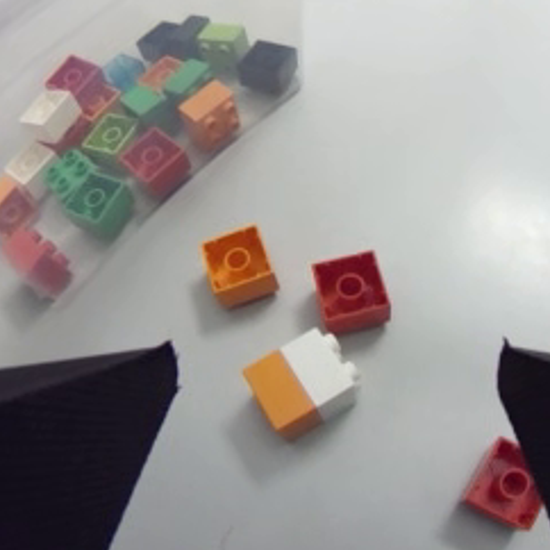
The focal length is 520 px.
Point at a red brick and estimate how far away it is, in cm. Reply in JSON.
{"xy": [351, 287], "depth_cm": 25.0}
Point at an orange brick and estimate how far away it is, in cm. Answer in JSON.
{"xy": [237, 264], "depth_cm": 26.6}
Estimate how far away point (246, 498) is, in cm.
21.0
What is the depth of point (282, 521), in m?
0.204
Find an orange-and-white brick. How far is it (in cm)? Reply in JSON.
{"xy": [301, 385], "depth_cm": 20.9}
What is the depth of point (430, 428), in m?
0.222
